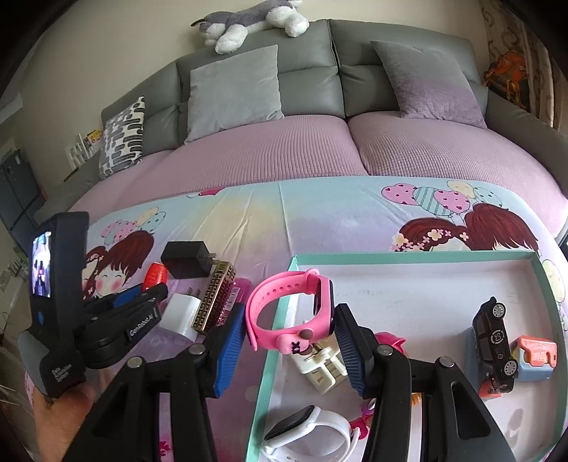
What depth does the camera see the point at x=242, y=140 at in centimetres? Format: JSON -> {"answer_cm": 57.2}
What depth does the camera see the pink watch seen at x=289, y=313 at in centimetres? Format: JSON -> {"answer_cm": 18.5}
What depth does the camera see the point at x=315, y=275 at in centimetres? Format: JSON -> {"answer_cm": 13.6}
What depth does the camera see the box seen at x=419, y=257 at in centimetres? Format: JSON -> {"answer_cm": 17.3}
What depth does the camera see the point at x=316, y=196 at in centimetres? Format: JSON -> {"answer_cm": 31.0}
